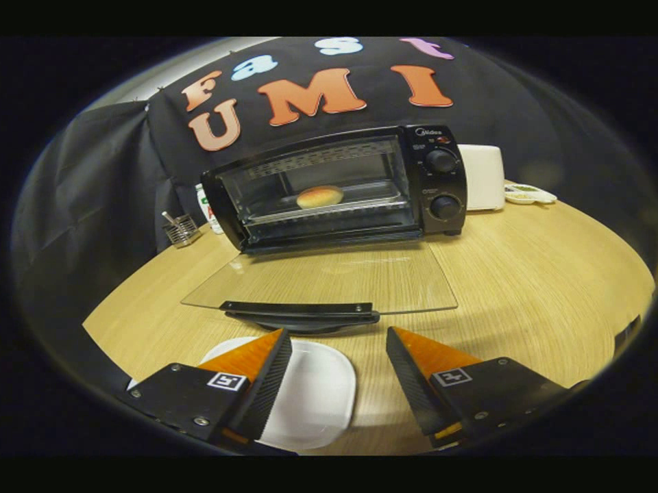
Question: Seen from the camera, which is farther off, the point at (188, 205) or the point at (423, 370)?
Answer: the point at (188, 205)

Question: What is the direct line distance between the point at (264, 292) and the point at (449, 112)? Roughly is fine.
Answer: roughly 97 cm

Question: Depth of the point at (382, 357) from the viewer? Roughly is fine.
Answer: roughly 15 cm

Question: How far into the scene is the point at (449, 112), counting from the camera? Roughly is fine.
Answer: roughly 65 cm

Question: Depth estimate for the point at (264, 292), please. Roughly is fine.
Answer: roughly 28 cm

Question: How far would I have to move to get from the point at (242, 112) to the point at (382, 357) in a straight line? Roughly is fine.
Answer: roughly 111 cm

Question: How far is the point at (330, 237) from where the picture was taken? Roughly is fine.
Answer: roughly 33 cm

